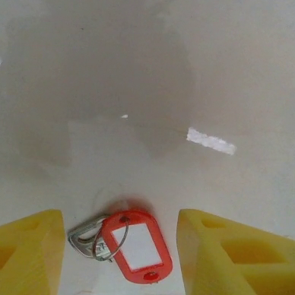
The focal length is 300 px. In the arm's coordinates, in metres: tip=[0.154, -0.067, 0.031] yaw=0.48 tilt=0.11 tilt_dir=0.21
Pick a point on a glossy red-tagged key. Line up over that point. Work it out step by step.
Glossy red-tagged key: pixel (134, 248)
Where the gripper would land: (115, 186)
Gap right in the image ≈ 0.007 m
Gap up in the image ≈ -0.031 m
Image right, in the arm's axes = (cos(yaw), sin(yaw)) = (cos(0.48), sin(0.48)) = (0.887, 0.462)
Image up, in the arm's axes = (-sin(yaw), cos(yaw)) = (-0.462, 0.887)
Move = gap right · image right + gap up · image up = 0.007 · (0.887, 0.462) + (-0.031) · (-0.462, 0.887) = (0.021, -0.024) m
New position = tip + move = (0.154, -0.067) + (0.021, -0.024) = (0.175, -0.091) m
Length of the move = √(0.021² + (-0.024)²) = 0.032 m
Lined up before moving (within 0.02 m)? 0.032 ≥ 0.02, so no
